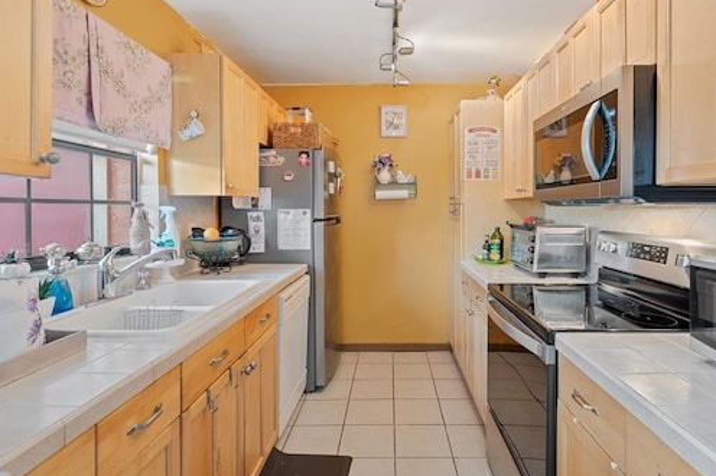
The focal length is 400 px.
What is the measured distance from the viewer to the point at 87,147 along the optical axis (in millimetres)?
1964

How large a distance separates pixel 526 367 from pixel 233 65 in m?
2.25

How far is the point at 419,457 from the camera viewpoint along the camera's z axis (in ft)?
7.13

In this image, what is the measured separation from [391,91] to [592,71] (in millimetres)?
2193

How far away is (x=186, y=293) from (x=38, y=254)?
645 millimetres

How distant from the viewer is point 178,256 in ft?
7.88

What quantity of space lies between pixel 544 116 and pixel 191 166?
1936mm

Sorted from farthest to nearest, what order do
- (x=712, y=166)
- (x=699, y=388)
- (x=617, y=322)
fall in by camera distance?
(x=617, y=322)
(x=712, y=166)
(x=699, y=388)

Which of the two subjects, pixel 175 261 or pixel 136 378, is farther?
pixel 175 261

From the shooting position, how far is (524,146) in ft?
8.16

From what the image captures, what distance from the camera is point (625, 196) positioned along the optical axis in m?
1.32

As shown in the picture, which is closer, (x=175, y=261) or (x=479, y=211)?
(x=175, y=261)

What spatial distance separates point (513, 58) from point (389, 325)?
98.4 inches

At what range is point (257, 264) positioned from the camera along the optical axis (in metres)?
2.91

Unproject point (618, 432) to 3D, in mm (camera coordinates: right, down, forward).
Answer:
(604, 447, 901)

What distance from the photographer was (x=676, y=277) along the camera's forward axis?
4.76 feet

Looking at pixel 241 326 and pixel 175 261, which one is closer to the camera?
pixel 241 326

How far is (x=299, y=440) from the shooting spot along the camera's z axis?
240cm

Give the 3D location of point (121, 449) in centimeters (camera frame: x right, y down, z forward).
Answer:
(-53, 48, 99)

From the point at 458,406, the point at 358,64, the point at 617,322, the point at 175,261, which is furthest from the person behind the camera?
the point at 358,64

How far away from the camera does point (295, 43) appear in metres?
2.84

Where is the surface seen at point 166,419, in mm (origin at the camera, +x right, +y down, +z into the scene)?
(-522, 499, 1188)

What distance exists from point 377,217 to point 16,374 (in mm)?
2937
